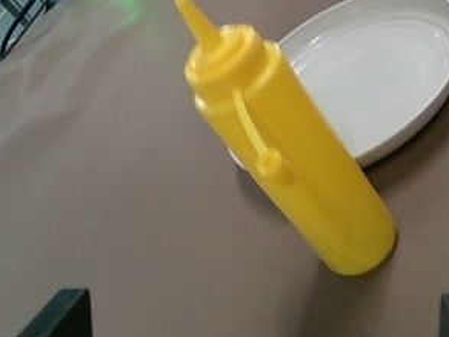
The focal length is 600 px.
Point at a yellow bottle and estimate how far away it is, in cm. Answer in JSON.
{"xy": [252, 100], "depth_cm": 25.7}
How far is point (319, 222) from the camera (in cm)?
29.9
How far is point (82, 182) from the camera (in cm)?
57.7
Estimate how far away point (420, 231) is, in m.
0.330
